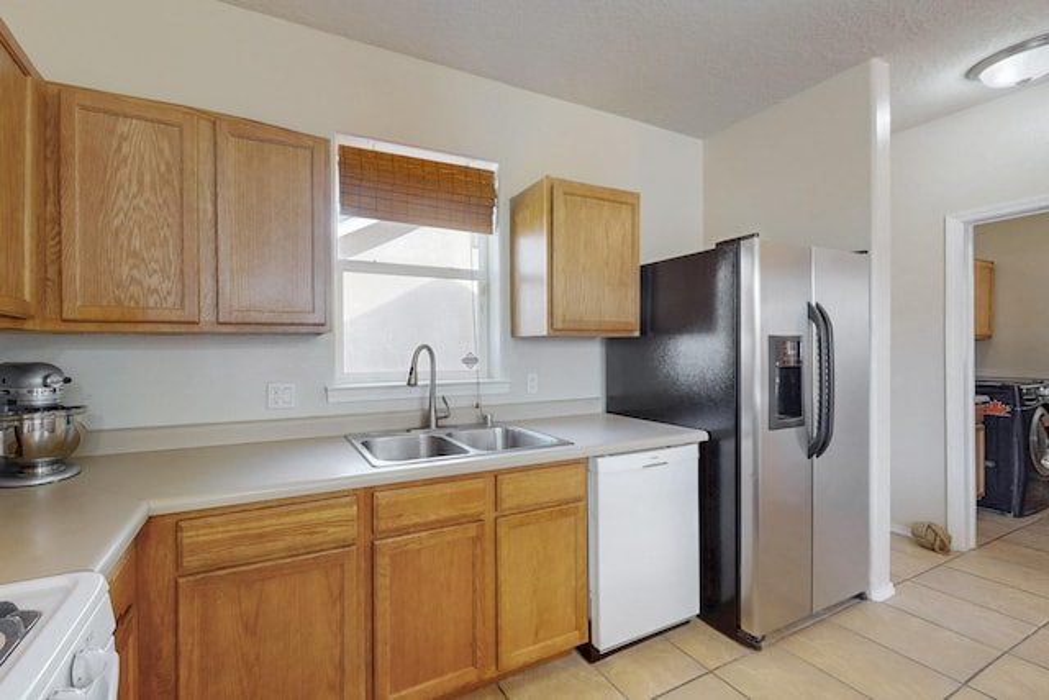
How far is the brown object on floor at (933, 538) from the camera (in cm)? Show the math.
Edges: (910, 531), (951, 541)
True size ≈ 25.4 cm
Apparent size = sqrt((951 - 910)^2 + (541 - 531)^2) = 42 px
Focal length ≈ 490 px
Depth = focal length * true size / apparent size = 490 * 25.4 / 42 = 296.3 cm
